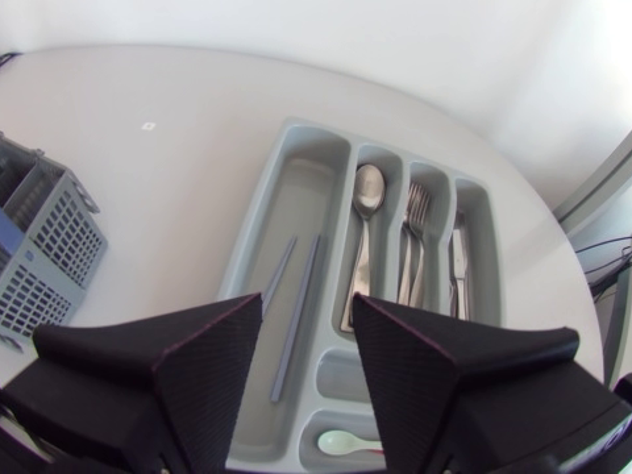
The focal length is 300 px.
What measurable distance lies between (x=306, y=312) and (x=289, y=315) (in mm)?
16

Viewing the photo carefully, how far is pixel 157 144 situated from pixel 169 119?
0.06 meters

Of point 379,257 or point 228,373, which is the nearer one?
point 228,373

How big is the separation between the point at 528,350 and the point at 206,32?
67.9 centimetres

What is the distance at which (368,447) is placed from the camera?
0.22 m

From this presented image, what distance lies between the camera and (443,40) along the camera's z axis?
441 mm

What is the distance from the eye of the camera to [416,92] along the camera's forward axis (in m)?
0.55

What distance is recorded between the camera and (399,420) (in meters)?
0.08

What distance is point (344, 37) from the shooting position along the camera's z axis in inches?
18.77

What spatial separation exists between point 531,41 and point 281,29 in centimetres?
50.6

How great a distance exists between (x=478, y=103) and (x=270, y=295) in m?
0.59

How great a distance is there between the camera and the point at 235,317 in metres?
0.10

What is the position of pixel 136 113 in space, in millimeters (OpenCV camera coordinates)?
(-277, -187, 373)

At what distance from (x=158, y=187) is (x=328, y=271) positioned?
225mm

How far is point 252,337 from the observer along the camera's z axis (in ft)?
0.40

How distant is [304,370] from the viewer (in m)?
0.22

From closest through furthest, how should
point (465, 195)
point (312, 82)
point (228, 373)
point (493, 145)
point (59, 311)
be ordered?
point (228, 373) < point (59, 311) < point (465, 195) < point (312, 82) < point (493, 145)

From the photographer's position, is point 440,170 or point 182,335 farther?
point 440,170

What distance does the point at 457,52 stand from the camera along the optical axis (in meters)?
0.45

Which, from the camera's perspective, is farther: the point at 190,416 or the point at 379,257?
the point at 379,257

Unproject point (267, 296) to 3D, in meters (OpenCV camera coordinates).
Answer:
(-0.046, 0.057, 0.280)

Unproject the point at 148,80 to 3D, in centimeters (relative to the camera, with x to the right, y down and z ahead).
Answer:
(-29.9, -27.5, 41.9)

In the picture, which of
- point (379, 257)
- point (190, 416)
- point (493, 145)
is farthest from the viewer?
point (493, 145)
